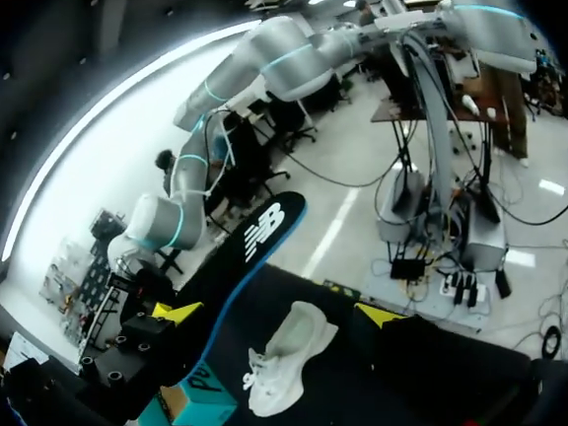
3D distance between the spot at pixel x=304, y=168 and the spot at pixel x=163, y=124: 219 cm
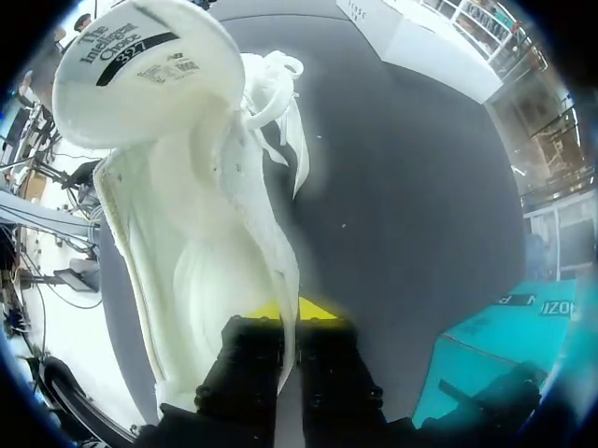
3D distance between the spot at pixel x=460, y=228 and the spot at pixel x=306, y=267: 19 cm
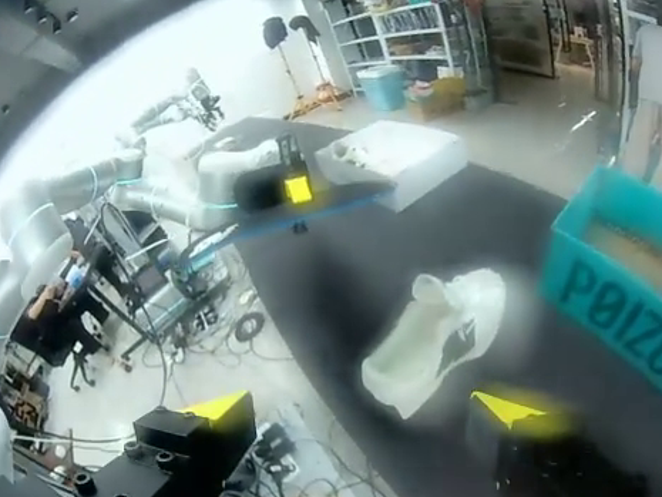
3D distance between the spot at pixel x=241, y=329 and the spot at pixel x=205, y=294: 46 cm
